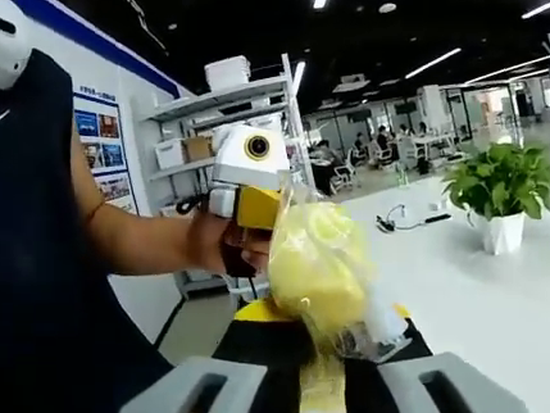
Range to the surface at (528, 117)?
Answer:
around 3.34 m
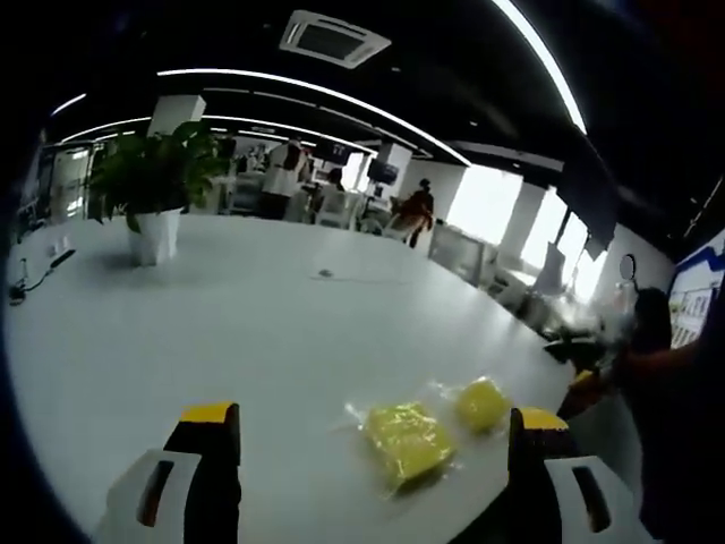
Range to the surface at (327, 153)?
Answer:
around 2.83 m
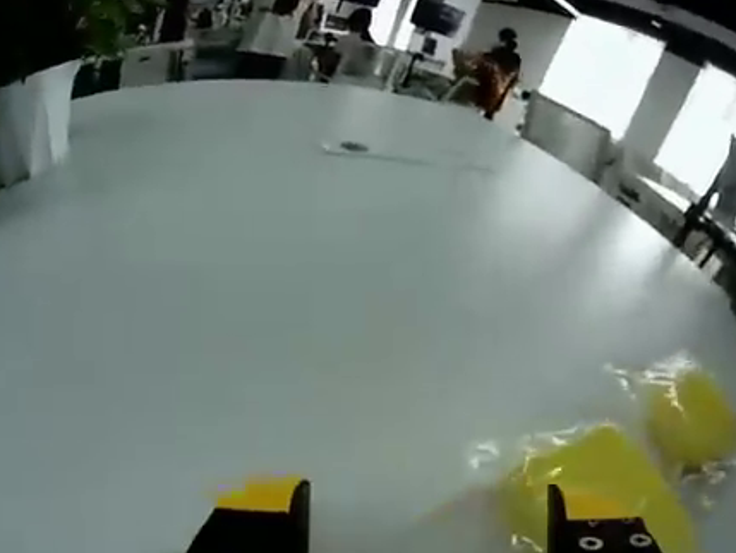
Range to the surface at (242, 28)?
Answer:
around 1.91 m
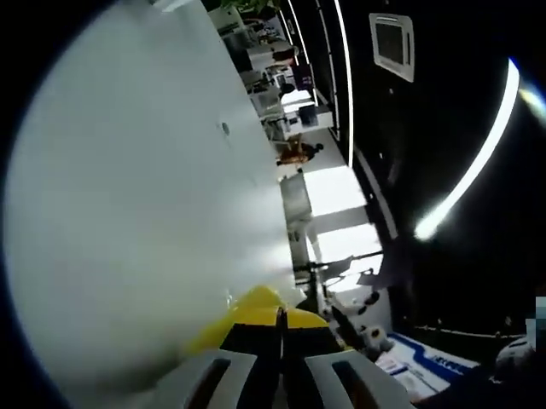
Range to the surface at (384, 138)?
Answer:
around 3.15 m
